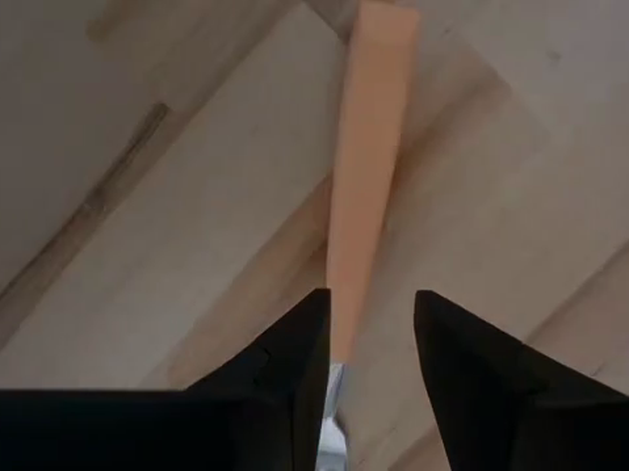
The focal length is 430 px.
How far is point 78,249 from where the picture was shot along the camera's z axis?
0.465ft

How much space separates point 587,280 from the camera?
0.142 meters

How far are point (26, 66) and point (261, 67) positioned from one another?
0.069 m

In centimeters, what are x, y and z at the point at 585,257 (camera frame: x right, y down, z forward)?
(9.3, 0.8, 14.0)

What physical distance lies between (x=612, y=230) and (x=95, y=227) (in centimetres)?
17.2

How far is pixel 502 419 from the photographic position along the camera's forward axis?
0.197ft

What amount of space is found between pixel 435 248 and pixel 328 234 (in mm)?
37

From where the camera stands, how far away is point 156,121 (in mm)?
133

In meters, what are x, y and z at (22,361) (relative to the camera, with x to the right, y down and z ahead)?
(-0.100, 0.043, 0.150)

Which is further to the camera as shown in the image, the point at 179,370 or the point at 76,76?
the point at 179,370

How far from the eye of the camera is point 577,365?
149 millimetres

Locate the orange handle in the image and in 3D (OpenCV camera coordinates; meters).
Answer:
[364,184], at (0.015, -0.015, 0.127)

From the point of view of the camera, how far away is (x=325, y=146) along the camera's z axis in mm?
134

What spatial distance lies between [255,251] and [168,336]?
4.3 cm

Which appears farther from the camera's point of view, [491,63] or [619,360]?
[619,360]

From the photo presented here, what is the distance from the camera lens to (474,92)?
0.425 ft

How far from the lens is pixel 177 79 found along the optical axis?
130 mm
